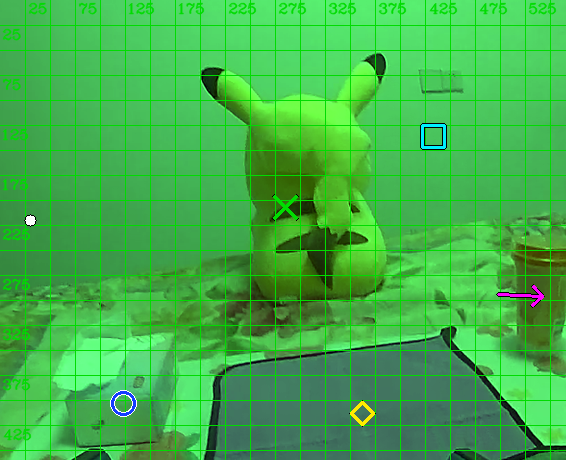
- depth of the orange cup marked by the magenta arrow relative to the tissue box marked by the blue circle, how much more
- about 81mm
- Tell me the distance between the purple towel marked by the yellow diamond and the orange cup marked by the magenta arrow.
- about 254mm
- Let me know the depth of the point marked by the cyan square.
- about 1884mm
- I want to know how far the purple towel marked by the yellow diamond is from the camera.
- about 470mm
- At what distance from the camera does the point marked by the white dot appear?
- about 1811mm
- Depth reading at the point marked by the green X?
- about 876mm
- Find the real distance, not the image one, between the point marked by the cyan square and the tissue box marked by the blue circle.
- about 1687mm
